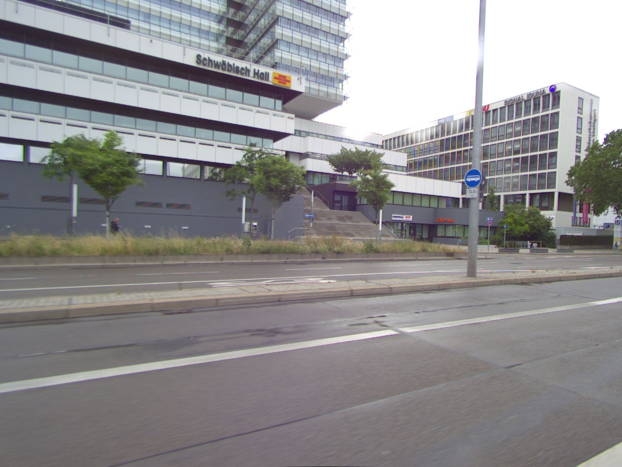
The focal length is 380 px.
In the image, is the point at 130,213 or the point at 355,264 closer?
the point at 355,264

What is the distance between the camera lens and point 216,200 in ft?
134

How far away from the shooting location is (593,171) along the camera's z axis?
46190mm

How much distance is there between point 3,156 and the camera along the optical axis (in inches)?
1290

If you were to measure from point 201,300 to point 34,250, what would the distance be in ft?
41.7

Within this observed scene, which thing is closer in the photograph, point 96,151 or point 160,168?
point 96,151

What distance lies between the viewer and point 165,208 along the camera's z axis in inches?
1515

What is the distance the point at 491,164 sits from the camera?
249ft

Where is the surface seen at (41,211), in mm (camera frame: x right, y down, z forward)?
(-23034, -1806, 33812)

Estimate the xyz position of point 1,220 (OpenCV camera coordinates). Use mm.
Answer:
(-25352, -1023, 32610)

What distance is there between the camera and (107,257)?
1739cm

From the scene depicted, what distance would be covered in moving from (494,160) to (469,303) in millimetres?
76299

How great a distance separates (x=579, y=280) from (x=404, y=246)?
44.7 ft

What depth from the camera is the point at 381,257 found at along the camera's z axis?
23871 millimetres

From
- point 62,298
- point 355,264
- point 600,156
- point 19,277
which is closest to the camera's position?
point 62,298

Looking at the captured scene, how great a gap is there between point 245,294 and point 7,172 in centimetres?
3469

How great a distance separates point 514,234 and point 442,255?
35056 mm

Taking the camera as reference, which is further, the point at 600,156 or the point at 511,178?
the point at 511,178

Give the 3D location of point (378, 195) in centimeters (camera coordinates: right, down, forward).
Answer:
(487, -257, 2723)

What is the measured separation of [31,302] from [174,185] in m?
34.1

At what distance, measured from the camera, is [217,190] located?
1610 inches

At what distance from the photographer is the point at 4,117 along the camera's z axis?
1230 inches

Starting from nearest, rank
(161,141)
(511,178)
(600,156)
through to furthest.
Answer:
(161,141), (600,156), (511,178)
